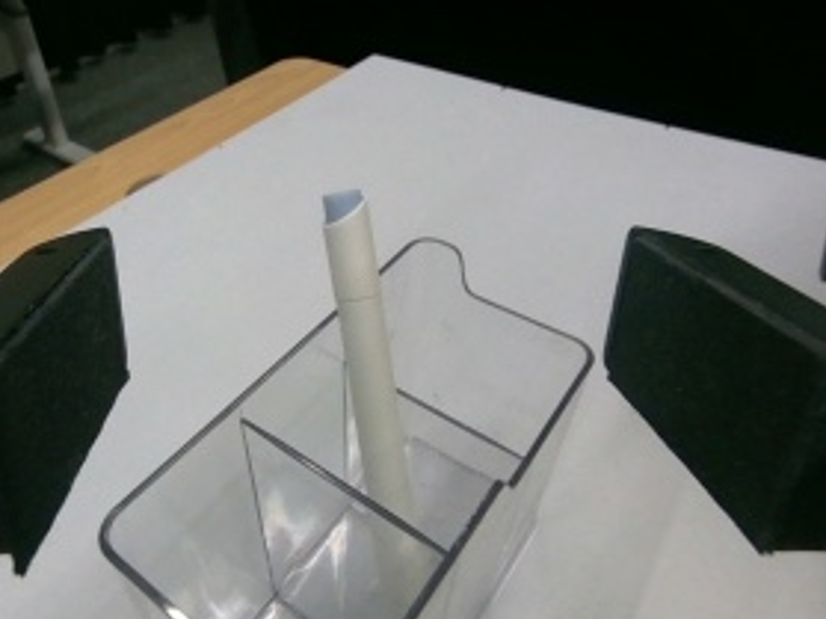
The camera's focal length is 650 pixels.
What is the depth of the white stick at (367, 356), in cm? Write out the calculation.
Actual span ~ 1.3 cm
Endpoints: (344, 361), (390, 353)
Span in the image = sqrt((390 - 344)**2 + (361 - 353)**2) = 47 px
Depth = focal length * actual span / span in the image = 650 * 1.3 / 47 = 18.0 cm
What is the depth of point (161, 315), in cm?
33.5
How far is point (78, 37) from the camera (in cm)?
228.3
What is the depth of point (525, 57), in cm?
76.5
